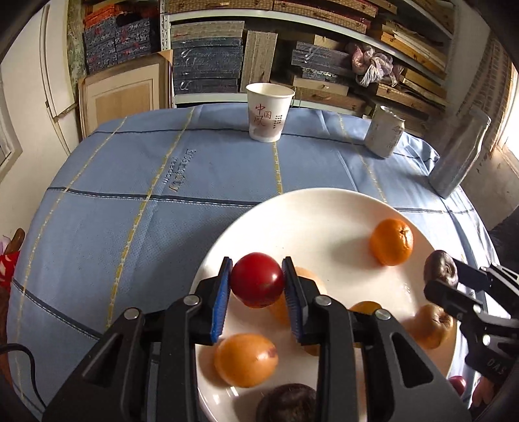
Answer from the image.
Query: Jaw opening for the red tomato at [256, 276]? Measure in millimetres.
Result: 30 millimetres
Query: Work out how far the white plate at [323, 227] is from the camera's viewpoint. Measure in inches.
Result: 7.4 inches
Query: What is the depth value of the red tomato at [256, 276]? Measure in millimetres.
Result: 100 millimetres
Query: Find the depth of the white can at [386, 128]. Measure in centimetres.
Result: 27.3 centimetres
